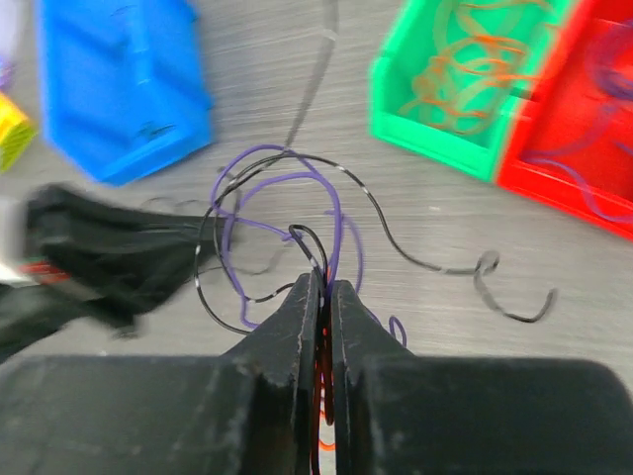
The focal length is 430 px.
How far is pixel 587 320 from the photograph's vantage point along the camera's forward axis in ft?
1.066

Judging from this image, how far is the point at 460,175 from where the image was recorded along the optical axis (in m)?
0.386

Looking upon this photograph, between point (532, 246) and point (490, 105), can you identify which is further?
point (490, 105)

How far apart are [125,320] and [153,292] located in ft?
0.084

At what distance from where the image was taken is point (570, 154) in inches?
13.57

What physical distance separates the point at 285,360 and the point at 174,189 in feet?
1.635

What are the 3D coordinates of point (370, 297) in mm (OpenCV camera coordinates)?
(52, 57, 406)

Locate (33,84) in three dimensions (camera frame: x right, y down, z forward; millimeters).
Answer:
(-464, -251, 715)

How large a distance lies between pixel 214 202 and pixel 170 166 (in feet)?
0.295

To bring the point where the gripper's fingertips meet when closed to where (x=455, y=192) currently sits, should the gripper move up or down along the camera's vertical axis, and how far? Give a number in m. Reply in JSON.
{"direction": "up", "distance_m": 0.059}

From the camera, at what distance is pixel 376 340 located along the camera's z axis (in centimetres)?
8.9

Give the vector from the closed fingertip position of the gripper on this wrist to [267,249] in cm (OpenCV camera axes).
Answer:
(-5.5, -0.4, 31.5)

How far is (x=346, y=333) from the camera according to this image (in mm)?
93

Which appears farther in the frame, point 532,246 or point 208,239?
point 532,246

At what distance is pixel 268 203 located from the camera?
0.474m

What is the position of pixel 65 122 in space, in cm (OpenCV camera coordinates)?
(-28.1, -13.0, 48.9)

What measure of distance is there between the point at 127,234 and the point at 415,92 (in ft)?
0.929

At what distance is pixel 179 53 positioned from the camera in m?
0.498

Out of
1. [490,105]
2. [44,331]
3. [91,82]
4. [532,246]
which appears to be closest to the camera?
[44,331]

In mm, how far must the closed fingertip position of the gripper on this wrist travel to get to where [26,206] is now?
212

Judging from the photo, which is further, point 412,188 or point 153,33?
point 153,33

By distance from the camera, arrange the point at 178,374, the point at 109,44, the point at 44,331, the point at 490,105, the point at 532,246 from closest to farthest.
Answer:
1. the point at 178,374
2. the point at 44,331
3. the point at 532,246
4. the point at 490,105
5. the point at 109,44

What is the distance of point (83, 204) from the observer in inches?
10.72

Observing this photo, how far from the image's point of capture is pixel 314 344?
0.295 ft

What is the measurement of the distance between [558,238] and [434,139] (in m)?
0.131

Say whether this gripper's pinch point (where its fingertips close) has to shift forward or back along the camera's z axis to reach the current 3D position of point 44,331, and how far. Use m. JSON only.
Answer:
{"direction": "forward", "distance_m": 0.135}

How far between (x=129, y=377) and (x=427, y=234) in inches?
14.83
